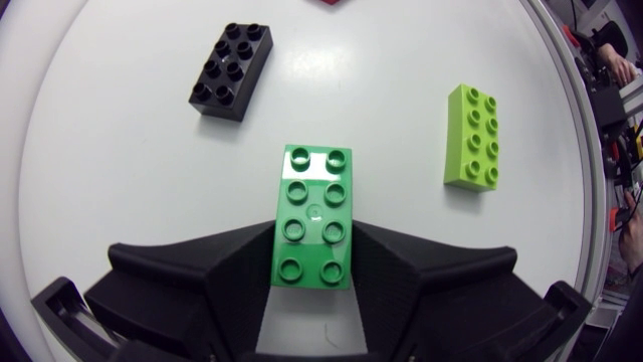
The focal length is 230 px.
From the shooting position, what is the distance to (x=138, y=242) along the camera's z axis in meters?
0.119

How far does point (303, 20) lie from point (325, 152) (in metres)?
0.114

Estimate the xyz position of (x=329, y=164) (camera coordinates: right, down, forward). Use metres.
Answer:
(0.008, 0.000, 0.097)

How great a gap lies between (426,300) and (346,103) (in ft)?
0.387

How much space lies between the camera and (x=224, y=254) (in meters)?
0.047

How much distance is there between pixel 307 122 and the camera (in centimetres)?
13.2

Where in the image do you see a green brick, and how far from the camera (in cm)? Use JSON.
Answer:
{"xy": [315, 217], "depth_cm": 9.1}

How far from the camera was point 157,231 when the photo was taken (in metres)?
0.120

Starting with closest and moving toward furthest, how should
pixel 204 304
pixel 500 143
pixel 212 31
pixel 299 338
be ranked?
pixel 204 304 → pixel 299 338 → pixel 500 143 → pixel 212 31

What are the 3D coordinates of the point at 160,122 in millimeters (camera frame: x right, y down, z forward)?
(-107, -29, 135)

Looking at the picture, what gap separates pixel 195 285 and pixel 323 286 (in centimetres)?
6.0

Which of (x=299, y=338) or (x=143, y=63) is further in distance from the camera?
(x=143, y=63)

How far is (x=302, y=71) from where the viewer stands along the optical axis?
0.455ft

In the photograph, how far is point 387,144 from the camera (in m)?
0.128

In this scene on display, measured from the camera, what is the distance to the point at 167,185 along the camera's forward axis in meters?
0.126

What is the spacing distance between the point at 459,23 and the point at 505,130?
4.26 inches

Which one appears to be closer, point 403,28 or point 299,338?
point 299,338

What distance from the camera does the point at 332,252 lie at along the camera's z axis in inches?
3.34
